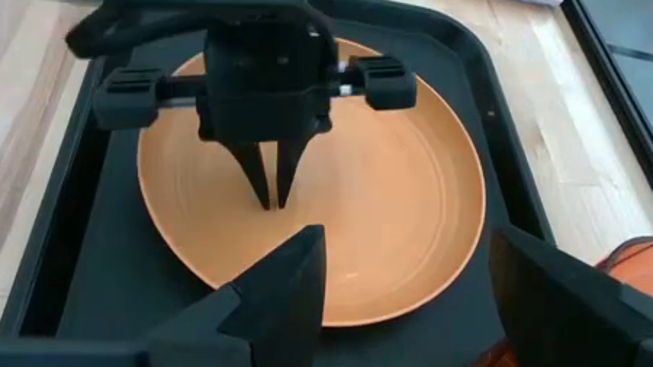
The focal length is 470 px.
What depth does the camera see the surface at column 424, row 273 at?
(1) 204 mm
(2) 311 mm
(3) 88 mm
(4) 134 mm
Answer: 2
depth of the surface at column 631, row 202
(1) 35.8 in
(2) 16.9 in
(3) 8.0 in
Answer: 2
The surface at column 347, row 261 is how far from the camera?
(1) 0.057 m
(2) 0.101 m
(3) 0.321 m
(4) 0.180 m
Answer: 3
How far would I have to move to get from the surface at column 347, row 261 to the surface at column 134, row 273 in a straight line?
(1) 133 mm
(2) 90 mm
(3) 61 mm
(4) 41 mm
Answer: 1
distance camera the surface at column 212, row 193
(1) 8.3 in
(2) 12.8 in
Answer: 2
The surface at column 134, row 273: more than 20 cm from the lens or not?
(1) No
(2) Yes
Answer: 2
